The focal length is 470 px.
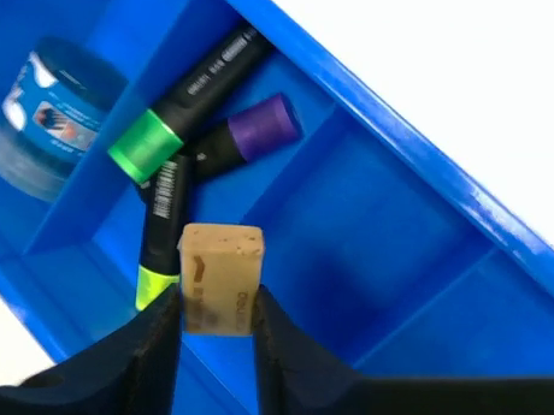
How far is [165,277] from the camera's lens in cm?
27.0

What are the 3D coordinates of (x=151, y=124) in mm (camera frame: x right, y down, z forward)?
(-65, -42, 241)

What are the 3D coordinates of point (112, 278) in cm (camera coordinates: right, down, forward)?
(-10.7, 4.6, 29.6)

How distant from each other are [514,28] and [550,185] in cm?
7.3

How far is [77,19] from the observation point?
0.276 meters

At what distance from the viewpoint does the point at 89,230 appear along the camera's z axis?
0.297 metres

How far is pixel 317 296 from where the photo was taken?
263mm

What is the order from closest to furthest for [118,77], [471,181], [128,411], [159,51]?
[128,411]
[471,181]
[159,51]
[118,77]

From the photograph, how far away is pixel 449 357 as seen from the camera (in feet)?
0.806

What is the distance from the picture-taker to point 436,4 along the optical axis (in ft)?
0.772

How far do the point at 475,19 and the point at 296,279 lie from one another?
0.154 meters

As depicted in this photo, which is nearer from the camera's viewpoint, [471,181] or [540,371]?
[471,181]

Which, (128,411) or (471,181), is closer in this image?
(128,411)

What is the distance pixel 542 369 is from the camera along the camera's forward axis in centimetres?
23.1

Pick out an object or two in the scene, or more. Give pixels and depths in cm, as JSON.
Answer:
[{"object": "beige eraser", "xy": [222, 277], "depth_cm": 13.3}, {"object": "black highlighter", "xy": [168, 193], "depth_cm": 25.9}, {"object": "bottle", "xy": [51, 114], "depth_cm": 23.2}]

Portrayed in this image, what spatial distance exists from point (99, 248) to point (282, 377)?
26.0cm

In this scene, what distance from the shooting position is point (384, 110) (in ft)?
0.532

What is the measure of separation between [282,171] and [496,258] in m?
0.112
